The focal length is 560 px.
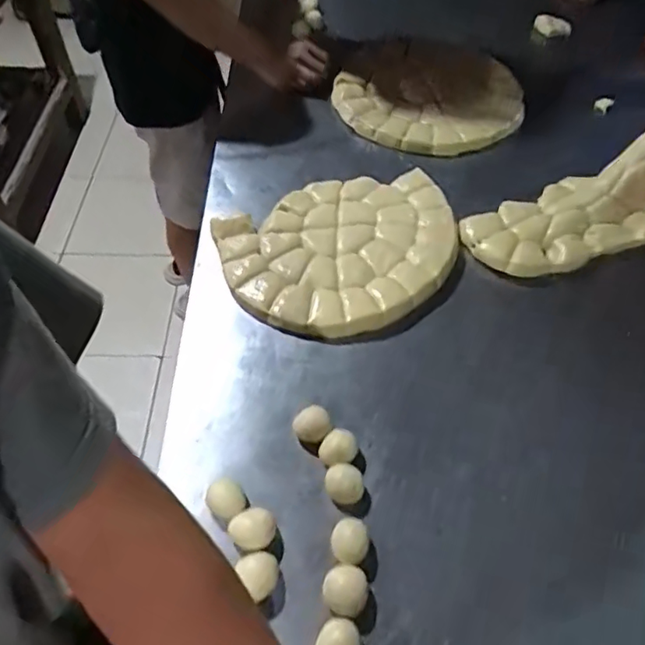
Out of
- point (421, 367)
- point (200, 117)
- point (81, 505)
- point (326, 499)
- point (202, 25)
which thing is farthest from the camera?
point (200, 117)

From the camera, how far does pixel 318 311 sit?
2.231ft

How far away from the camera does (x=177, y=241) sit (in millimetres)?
1566

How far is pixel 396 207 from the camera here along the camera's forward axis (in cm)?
79.4

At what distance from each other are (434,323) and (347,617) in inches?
13.32

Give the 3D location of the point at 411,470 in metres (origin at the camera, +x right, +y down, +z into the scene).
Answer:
(0.093, 0.154, 0.588)

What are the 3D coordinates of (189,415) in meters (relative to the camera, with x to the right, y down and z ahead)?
(-0.146, 0.102, 0.622)

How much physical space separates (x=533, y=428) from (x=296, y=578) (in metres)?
0.281

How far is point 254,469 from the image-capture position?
0.588 metres

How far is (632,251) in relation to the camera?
77.1cm

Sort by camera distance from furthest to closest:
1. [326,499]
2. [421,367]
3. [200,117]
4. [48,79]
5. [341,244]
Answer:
[48,79] → [200,117] → [341,244] → [421,367] → [326,499]

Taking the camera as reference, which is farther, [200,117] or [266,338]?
[200,117]

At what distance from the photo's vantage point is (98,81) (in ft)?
7.970

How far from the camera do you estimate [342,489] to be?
22.02 inches

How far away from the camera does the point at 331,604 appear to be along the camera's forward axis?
50.2 cm

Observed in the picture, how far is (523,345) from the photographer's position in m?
0.652

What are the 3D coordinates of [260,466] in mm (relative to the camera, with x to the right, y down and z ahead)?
(-65, 150, 589)

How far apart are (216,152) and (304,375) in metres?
0.465

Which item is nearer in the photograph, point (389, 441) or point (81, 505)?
point (81, 505)

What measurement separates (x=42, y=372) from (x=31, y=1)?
2.498 meters

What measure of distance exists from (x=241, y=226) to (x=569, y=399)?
46.2 centimetres

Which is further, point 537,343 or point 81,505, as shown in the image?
point 537,343

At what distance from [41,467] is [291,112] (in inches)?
35.50
